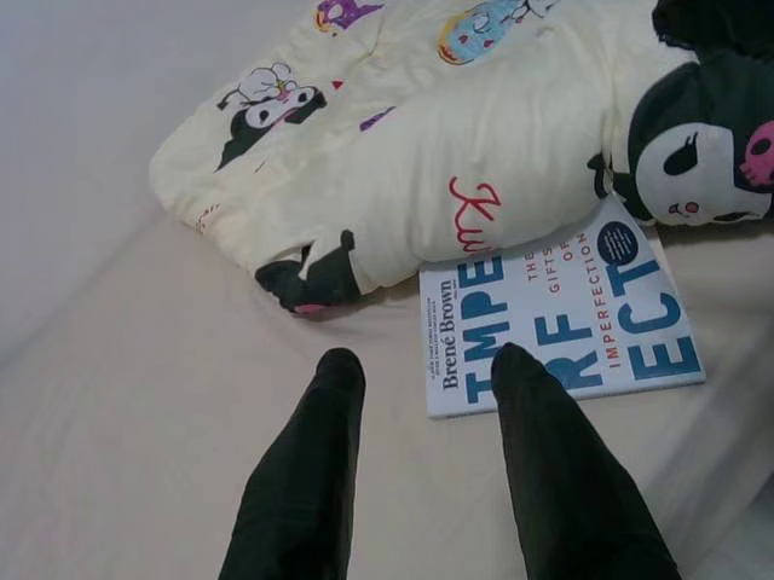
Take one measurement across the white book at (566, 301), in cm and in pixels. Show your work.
True size ≈ 19.7 cm
Endpoints: (420, 321), (672, 287)
Size in pixels = √((672 − 420)² + (321 − 287)²) = 254 px
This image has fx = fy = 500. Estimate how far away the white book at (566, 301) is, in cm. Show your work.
Distance = focal length × true size / size in pixels = 500 × 19.7 / 254 = 38.8 cm
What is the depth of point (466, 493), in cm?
35.7
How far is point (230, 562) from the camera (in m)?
0.063
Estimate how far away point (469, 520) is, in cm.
34.6
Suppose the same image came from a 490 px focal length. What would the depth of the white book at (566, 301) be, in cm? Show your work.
Distance = focal length × true size / size in pixels = 490 × 19.7 / 254 = 38.0 cm
